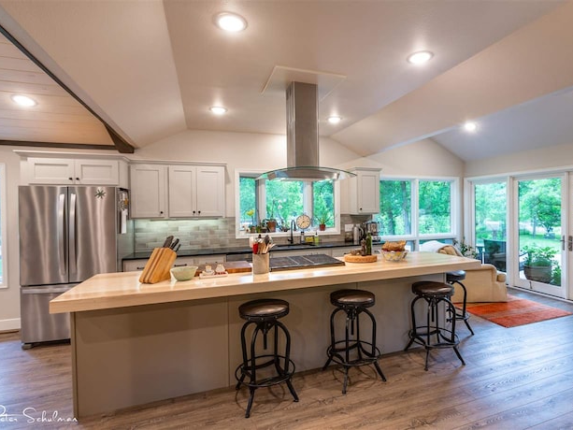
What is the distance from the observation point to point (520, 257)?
544 cm

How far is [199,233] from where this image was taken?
4.60 m

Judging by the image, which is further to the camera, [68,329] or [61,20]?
[68,329]

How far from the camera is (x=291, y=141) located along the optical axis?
2.97m

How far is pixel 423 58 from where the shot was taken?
97.0 inches

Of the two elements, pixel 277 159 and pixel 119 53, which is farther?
pixel 277 159

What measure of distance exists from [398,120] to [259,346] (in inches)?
139

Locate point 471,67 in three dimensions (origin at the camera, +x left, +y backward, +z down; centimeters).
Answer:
(-187, -293, -149)

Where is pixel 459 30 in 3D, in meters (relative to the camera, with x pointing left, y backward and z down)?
(-1.24, -2.08, -1.32)

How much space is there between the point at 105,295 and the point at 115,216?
1.93 metres

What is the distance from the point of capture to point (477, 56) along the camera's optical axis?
281 cm

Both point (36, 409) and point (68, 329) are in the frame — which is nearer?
point (36, 409)

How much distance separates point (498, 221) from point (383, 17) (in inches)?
214

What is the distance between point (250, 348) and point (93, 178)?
296 centimetres

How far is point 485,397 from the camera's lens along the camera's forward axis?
2307 mm

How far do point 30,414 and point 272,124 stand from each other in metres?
4.00

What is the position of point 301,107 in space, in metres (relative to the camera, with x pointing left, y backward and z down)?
(-0.15, -2.85, -1.06)

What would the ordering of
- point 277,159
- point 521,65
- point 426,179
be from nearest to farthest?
1. point 521,65
2. point 277,159
3. point 426,179

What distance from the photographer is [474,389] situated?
241 cm

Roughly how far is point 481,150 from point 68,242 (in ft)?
22.9

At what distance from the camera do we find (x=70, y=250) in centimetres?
345

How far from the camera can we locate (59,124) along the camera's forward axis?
3.68 meters

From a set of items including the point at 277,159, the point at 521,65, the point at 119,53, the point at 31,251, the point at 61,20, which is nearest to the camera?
the point at 61,20
